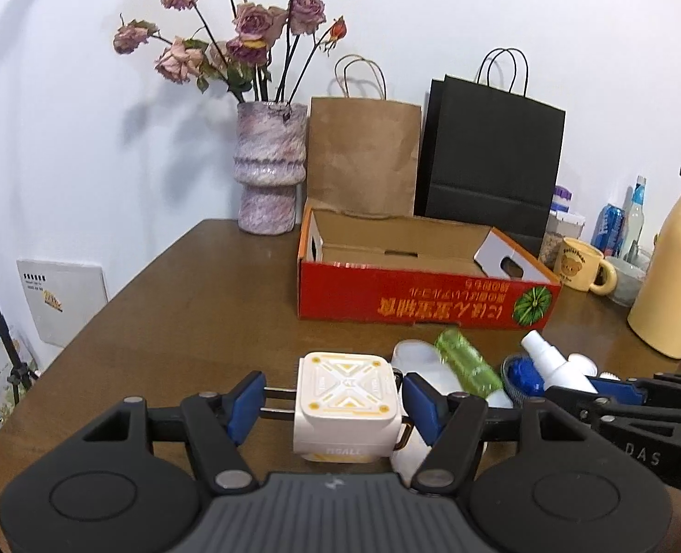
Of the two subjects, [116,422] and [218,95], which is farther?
[218,95]

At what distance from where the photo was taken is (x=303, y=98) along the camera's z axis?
617 mm

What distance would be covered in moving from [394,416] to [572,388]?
5.31 inches

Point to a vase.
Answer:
(271, 183)

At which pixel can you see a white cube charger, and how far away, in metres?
(344, 412), 0.121 metres

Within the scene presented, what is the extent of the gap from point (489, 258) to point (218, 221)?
1.734 feet

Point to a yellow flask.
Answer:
(671, 271)

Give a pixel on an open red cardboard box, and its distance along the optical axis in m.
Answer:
[425,304], 0.375 m

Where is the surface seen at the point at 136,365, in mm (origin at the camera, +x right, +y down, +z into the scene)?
(-193, 82, 276)

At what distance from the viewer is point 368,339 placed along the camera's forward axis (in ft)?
1.17

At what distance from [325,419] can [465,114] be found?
569 millimetres

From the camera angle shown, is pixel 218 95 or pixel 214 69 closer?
pixel 214 69

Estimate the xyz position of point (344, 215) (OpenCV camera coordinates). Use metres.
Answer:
(0.006, -0.101, 0.560)

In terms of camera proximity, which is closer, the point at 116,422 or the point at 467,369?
the point at 116,422

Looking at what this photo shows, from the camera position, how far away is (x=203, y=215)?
721 mm

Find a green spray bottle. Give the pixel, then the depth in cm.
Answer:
(466,364), 28.6 cm

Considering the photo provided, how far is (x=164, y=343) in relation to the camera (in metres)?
0.31

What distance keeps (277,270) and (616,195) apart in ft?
2.77

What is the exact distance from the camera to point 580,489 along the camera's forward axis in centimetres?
4.4

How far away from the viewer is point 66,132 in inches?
24.38

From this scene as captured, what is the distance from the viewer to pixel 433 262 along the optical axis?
1.907 ft

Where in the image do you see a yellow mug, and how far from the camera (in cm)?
[578, 269], 54.0 cm

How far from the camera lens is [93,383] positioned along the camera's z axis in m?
0.24
